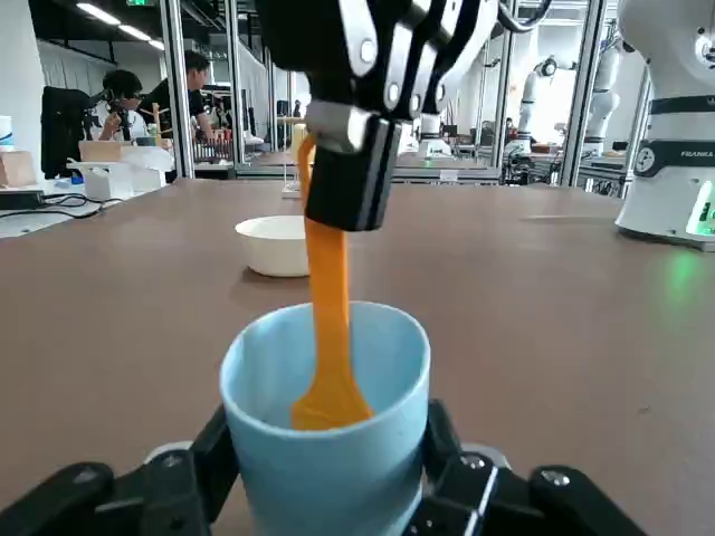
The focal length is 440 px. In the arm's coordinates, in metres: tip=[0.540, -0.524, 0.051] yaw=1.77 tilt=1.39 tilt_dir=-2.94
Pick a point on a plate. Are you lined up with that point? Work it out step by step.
Plate: pixel (275, 243)
Where the gripper would land if it went straight down: (336, 414)
Offset right in the picture ≈ -0.082 m
Offset up in the picture ≈ 0.294 m
Picture right, in the arm's axes = (cos(yaw), sin(yaw)) = (cos(1.77), sin(1.77)) = (-0.198, 0.980)
Picture up, in the arm's axes = (-sin(yaw), cos(yaw)) = (-0.980, -0.198)
Move = offset right × picture right + offset up × picture up = -0.082 × (-0.198, 0.980) + 0.294 × (-0.980, -0.198) = (-0.272, -0.139) m
Target = tip + move = (0.540, -0.524) + (-0.272, -0.139) = (0.268, -0.663) m
Length of the move = √((-0.272)² + (-0.139)²) = 0.305 m
Lined up (within 0.02 m)? 0.305 ≥ 0.02, so no
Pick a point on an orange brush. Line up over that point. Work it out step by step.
Orange brush: pixel (327, 323)
Where the gripper would land if it went straight down: (336, 414)
Offset right in the picture ≈ -0.002 m
Offset up in the picture ≈ -0.001 m
Picture right, in the arm's axes = (cos(yaw), sin(yaw)) = (cos(1.77), sin(1.77)) = (-0.198, 0.980)
Picture up, in the arm's axes = (-sin(yaw), cos(yaw)) = (-0.980, -0.198)
Move = offset right × picture right + offset up × picture up = -0.002 × (-0.198, 0.980) + (-0.001) × (-0.980, -0.198) = (0.001, -0.002) m
Target = tip + move = (0.540, -0.524) + (0.001, -0.002) = (0.541, -0.526) m
Length of the move = √(0.001² + (-0.002)²) = 0.002 m
Lined up before the move (within 0.02 m)? 0.002 < 0.02, so yes
